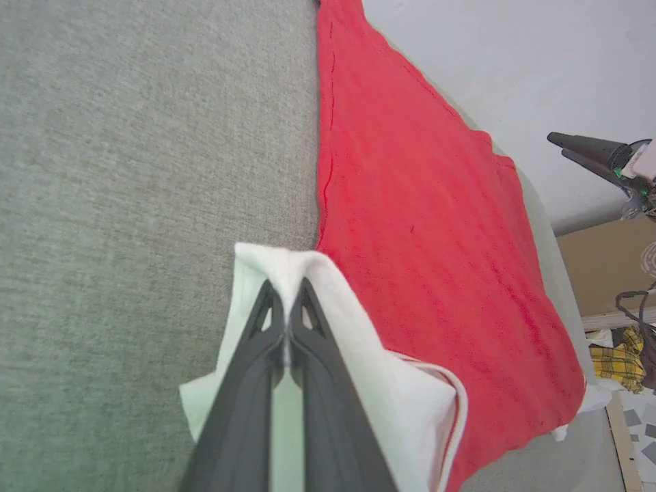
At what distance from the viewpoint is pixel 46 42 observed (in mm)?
103

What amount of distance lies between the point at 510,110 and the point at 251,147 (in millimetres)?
669

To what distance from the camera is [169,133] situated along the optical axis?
0.411 ft

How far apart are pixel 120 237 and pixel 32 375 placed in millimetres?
45

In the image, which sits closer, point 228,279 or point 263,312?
point 263,312

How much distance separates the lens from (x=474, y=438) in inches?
8.22

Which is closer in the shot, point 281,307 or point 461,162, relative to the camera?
point 281,307

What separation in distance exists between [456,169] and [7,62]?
30.2 cm

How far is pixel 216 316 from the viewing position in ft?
0.400

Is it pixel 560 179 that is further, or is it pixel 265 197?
pixel 560 179

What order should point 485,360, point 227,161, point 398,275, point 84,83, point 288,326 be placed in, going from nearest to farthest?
point 288,326
point 84,83
point 227,161
point 398,275
point 485,360

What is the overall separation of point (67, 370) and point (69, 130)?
0.246ft

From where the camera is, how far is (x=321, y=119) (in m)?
0.187

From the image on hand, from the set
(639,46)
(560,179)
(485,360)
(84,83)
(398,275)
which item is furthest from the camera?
(560,179)

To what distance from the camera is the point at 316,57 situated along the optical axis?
8.45 inches

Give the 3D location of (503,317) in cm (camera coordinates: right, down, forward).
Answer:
(13.5, 5.5, 27.3)

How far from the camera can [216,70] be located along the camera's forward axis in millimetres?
151

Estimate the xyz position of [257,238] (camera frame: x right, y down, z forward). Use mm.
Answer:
(-30, -3, 141)

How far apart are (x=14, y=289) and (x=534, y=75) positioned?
0.728m

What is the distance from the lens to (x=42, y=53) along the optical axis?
0.101 meters

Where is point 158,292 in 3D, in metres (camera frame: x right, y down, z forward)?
(-0.057, 0.016, 0.110)

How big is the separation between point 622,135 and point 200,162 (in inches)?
35.81

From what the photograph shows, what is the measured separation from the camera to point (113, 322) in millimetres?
99
